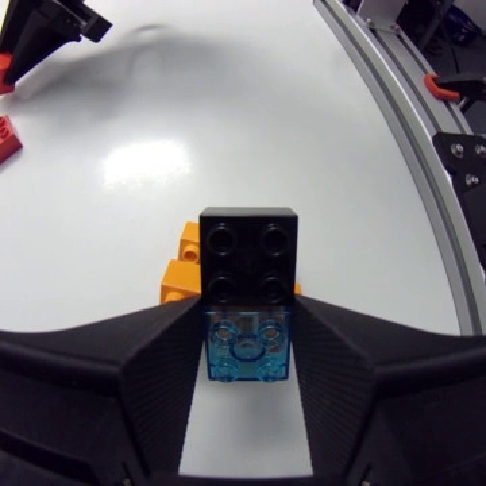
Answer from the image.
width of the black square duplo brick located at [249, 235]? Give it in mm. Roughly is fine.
32 mm
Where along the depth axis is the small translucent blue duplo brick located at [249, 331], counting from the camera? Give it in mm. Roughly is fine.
102 mm
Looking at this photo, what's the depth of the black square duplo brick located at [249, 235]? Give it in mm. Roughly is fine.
104 mm
